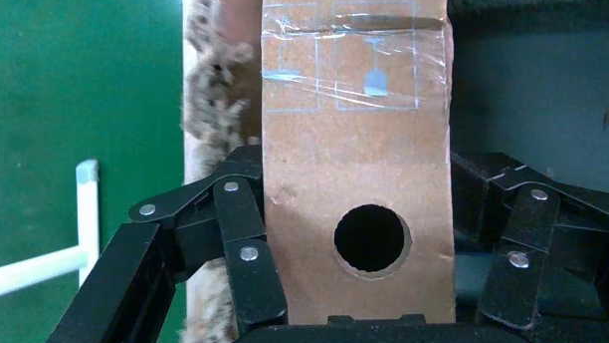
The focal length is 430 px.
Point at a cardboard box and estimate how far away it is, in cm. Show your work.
Pixel: (355, 35)
Opposite edges: (263, 120), (448, 117)
Size in pixels = sqrt((448 - 263)^2 + (120 - 117)^2) = 185 px
True size ≈ 5.3 cm
Distance = focal length * true size / size in pixels = 430 * 5.3 / 185 = 12.3 cm
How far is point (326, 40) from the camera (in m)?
0.126
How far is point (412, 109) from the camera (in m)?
0.123
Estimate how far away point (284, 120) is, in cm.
12.7
